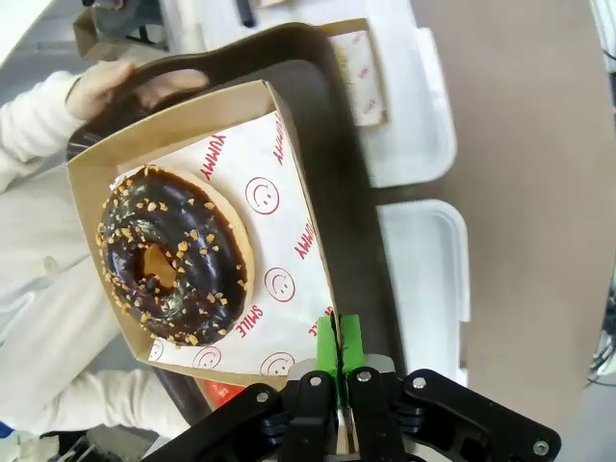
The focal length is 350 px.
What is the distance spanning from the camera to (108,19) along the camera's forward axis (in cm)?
98.3

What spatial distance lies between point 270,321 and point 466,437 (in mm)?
101

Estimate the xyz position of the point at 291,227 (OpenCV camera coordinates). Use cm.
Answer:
(-0.6, -0.3, 14.3)

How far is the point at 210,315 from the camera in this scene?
145 millimetres

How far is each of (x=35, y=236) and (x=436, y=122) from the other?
0.56 meters

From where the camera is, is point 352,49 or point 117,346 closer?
point 352,49

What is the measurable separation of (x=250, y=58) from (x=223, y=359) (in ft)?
0.64

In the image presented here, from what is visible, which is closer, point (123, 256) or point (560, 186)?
point (123, 256)

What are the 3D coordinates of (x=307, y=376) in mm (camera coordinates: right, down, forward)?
(0, 46, 107)

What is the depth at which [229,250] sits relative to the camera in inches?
5.46

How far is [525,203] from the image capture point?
15.40 inches

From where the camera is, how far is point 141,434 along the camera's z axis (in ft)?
10.30

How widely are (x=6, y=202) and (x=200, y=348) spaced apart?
0.45m

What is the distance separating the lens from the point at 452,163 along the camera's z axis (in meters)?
0.41

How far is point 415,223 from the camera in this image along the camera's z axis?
436mm

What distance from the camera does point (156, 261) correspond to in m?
0.15

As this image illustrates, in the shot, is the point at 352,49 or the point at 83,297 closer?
the point at 352,49
